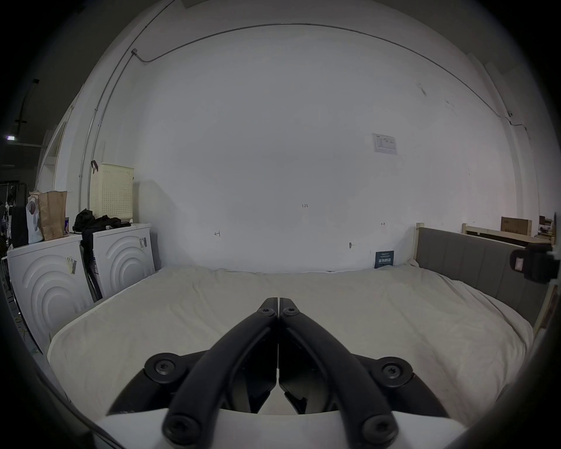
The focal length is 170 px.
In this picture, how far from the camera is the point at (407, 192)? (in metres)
It's 1.081 m away.
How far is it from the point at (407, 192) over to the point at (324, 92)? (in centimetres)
~105.0 cm
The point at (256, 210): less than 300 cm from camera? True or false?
true
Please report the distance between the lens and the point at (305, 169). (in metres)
1.113 m, roughly.
